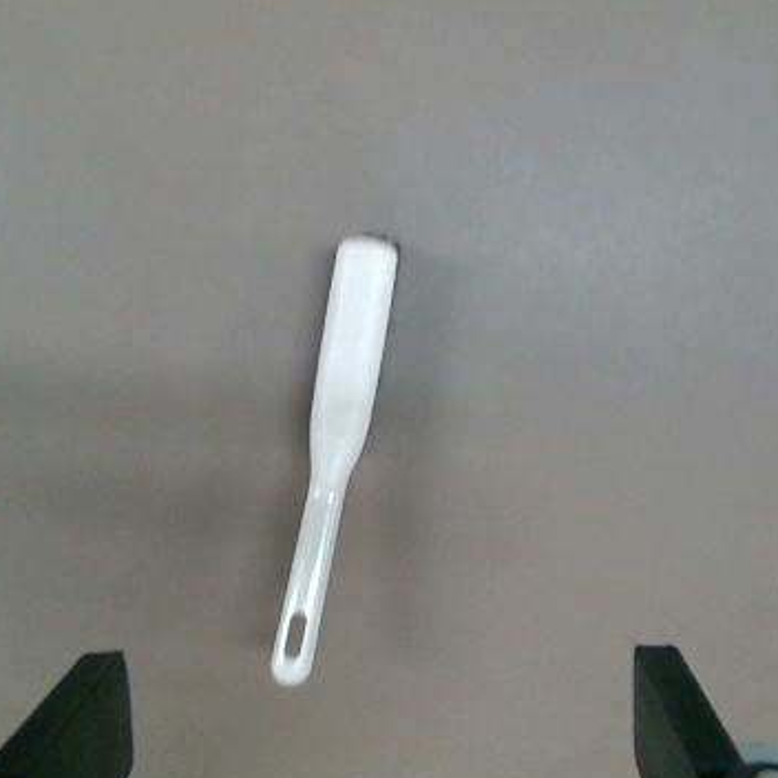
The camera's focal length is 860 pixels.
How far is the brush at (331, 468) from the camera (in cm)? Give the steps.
True size ≈ 28.2 cm
Endpoints: (296, 686), (370, 236)
Size in the image = √((370 − 296)² + (686 − 236)²) = 456 px
Depth = focal length × true size ÷ size in the image = 860 × 28.2 ÷ 456 = 53.2 cm
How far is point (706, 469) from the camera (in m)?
0.59
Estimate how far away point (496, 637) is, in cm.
60.0
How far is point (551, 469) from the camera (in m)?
0.59
